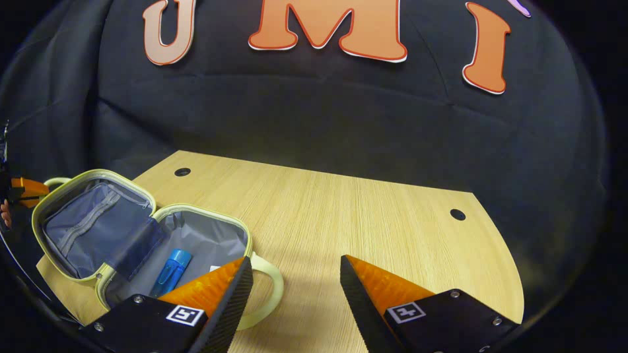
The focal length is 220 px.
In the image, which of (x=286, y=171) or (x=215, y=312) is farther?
(x=286, y=171)

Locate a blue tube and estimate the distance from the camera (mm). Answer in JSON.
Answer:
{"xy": [172, 270], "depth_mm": 275}

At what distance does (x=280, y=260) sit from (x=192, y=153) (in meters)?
0.57

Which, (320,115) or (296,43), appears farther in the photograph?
(320,115)

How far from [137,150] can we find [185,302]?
859mm

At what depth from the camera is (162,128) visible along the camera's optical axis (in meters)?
0.59

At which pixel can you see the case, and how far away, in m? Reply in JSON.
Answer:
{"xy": [131, 236], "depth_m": 0.259}

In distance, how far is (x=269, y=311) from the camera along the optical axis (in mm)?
257

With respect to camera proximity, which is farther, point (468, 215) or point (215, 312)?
point (468, 215)

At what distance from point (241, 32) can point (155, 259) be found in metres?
0.59

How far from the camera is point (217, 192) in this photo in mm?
518

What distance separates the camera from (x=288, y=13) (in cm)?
33.2

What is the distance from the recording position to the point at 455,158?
1.693ft

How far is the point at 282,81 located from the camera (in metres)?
0.45

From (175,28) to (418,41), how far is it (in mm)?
638

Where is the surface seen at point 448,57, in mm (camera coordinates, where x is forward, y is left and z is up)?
(338, -323, 304)

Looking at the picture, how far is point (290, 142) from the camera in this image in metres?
0.58

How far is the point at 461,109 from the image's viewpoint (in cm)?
41.8

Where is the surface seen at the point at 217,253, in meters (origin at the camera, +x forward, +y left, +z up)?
(0.347, 0.178, -0.168)
